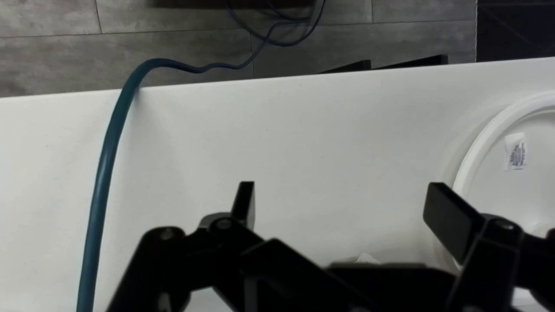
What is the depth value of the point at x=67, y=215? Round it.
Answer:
24 cm.
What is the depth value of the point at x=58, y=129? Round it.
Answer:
23 cm.
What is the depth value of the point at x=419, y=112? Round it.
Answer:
29 cm.
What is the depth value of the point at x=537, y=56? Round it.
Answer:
134 cm.
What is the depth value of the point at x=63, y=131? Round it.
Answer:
23 cm.
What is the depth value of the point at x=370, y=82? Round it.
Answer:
28 cm.
